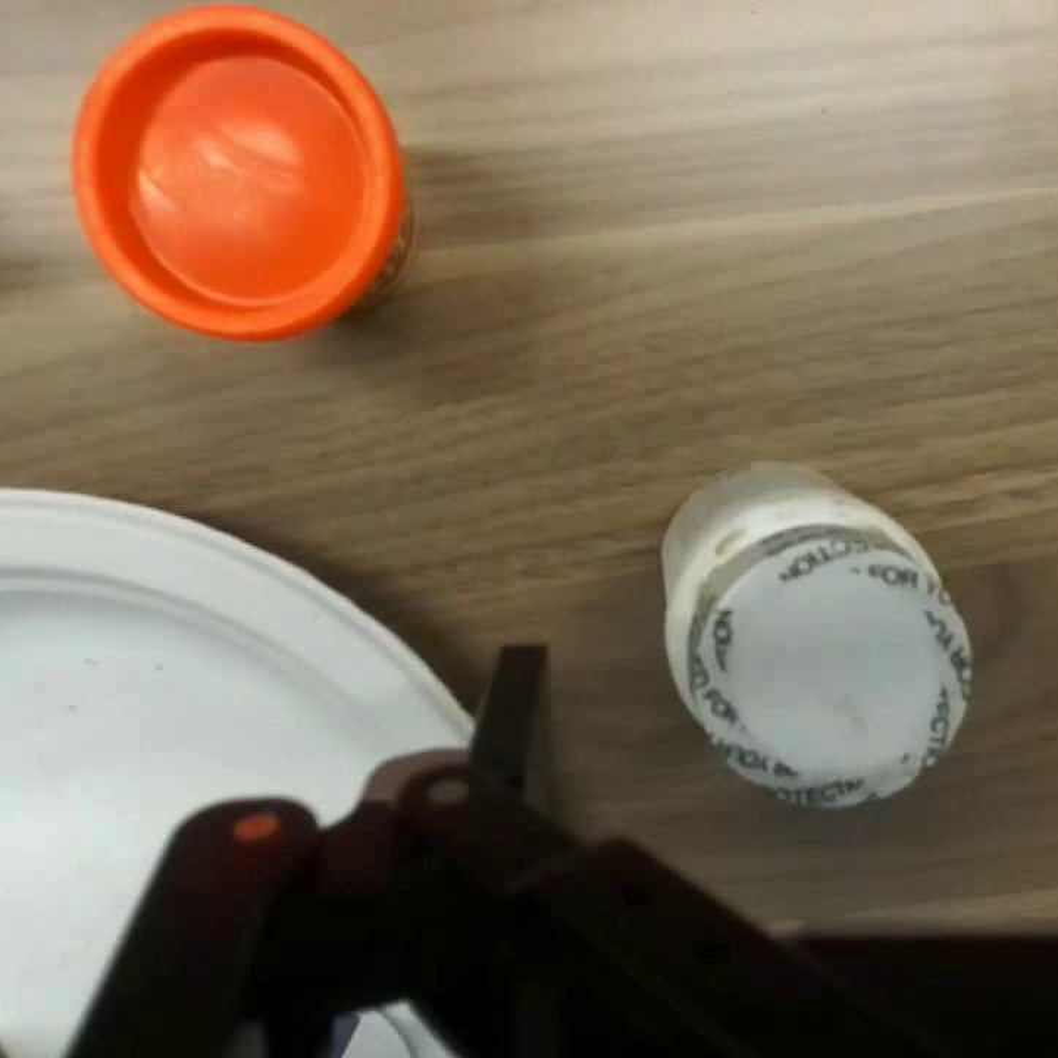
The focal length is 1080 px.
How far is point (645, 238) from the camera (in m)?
0.224
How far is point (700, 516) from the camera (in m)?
0.198
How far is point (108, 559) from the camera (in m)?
0.213
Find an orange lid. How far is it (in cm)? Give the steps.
Location: (238, 181)
Edge pixels: (87, 98), (389, 249)
Size in the image = √((389 - 87)² + (249 - 98)²) = 338 px
True size ≈ 5.1 cm
Depth = focal length × true size / size in the image = 1080 × 5.1 / 338 = 16.3 cm
